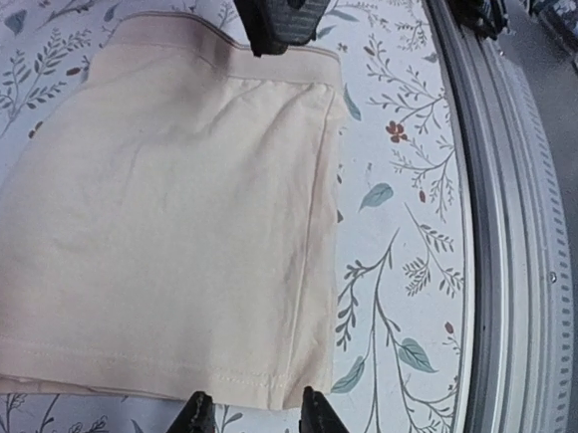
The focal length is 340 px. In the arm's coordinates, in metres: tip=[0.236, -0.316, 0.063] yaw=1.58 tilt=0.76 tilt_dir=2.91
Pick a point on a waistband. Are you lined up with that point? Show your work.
Waistband: pixel (181, 30)
Spot straight below the gripper: (230, 378)
Error right in the image ≈ -0.038 m
Error up in the image ≈ 0.196 m
Image right, in the arm's axes = (cos(yaw), sin(yaw)) = (cos(1.58), sin(1.58)) = (-0.009, 1.000)
Image up, in the arm's axes = (-sin(yaw), cos(yaw)) = (-1.000, -0.009)
Move = error right · image right + error up · image up = -0.038 · (-0.009, 1.000) + 0.196 · (-1.000, -0.009) = (-0.196, -0.040) m
Goal = tip + move = (0.236, -0.316) + (-0.196, -0.040) = (0.040, -0.356) m
Length of the move = √((-0.196)² + (-0.040)²) = 0.200 m
Lined up (within 0.02 m)? 0.200 ≥ 0.02, so no
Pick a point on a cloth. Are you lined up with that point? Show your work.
Cloth: pixel (152, 259)
Spot straight below the gripper: (230, 378)
Error right in the image ≈ -0.037 m
Error up in the image ≈ 0.055 m
Image right, in the arm's axes = (cos(yaw), sin(yaw)) = (cos(1.58), sin(1.58)) = (-0.009, 1.000)
Image up, in the arm's axes = (-sin(yaw), cos(yaw)) = (-1.000, -0.009)
Move = error right · image right + error up · image up = -0.037 · (-0.009, 1.000) + 0.055 · (-1.000, -0.009) = (-0.055, -0.037) m
Goal = tip + move = (0.236, -0.316) + (-0.055, -0.037) = (0.181, -0.353) m
Length of the move = √((-0.055)² + (-0.037)²) = 0.066 m
Lined up (within 0.02 m)? 0.066 ≥ 0.02, so no
